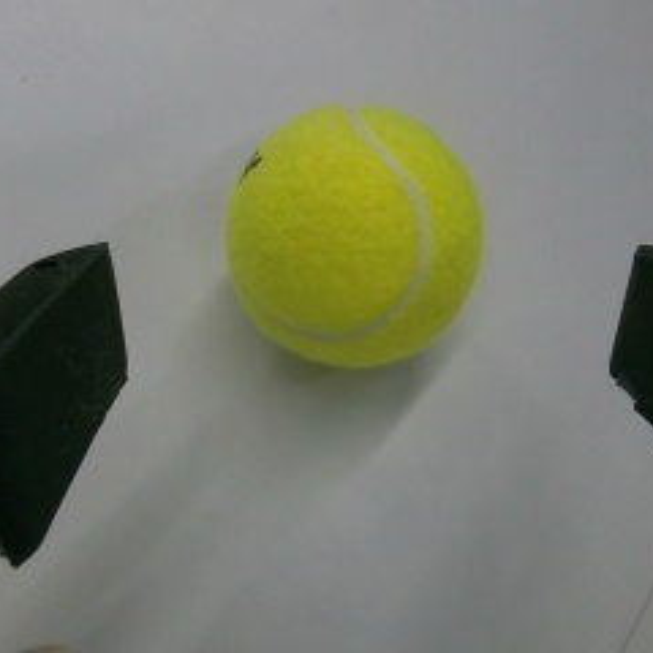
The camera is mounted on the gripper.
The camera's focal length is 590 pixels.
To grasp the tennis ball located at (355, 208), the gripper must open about 60 mm.
